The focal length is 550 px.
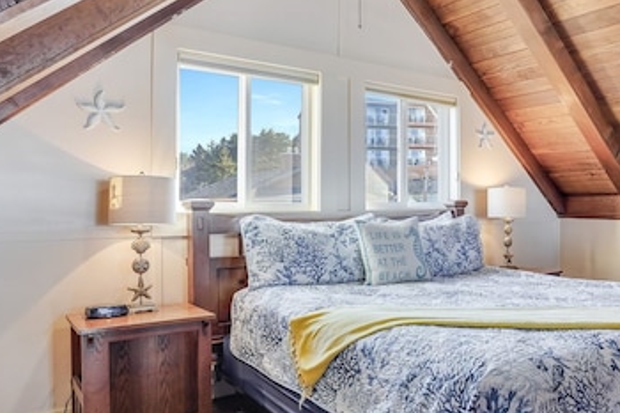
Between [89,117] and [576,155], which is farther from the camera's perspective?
[576,155]

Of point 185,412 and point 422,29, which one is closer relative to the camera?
point 185,412

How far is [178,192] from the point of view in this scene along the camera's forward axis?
3.45 meters

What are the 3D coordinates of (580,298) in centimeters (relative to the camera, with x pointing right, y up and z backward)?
(130, -45, -249)

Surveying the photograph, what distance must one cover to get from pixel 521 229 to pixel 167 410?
3.34m

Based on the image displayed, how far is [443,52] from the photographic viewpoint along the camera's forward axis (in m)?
4.38

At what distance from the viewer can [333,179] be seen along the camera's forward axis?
3.84 meters

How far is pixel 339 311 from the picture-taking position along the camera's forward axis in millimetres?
2344

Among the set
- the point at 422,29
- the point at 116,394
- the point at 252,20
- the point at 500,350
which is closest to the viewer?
the point at 500,350

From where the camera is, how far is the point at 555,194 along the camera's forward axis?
5098 mm

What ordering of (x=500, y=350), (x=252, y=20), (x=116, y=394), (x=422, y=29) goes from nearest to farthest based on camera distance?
(x=500, y=350) → (x=116, y=394) → (x=252, y=20) → (x=422, y=29)

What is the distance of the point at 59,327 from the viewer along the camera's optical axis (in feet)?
10.1

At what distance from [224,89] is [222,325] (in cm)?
146

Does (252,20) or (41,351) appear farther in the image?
(252,20)

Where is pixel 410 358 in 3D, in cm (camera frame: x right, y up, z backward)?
(33, -50, -177)

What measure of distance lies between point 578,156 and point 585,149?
153 mm

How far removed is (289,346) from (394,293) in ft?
2.26

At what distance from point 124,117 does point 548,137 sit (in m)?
3.31

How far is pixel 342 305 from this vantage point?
2.49 m

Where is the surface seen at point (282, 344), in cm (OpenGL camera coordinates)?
(-11, -61, -249)

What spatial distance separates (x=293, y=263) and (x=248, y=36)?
4.88 feet

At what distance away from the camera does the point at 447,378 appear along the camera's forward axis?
5.19ft

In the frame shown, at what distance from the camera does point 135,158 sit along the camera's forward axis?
10.7 ft
